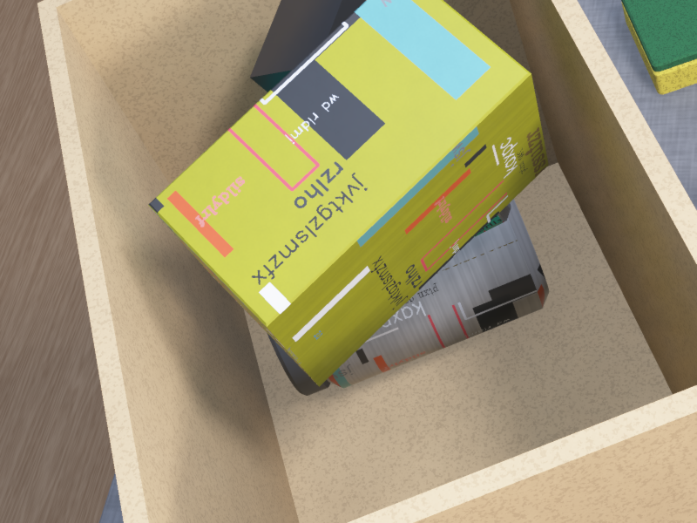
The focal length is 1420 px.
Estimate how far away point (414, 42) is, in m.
0.497
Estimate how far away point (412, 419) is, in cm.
68.7
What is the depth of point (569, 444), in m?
0.407
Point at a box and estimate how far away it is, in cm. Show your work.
Position in the image: (360, 176)
Edge pixels: (232, 297), (494, 43)
Span in the image = √((494 − 232)² + (297 − 43)²) = 365 px
Actual span ≈ 12.5 cm
Distance = focal length × actual span ÷ span in the image = 1420 × 12.5 ÷ 365 = 48.6 cm
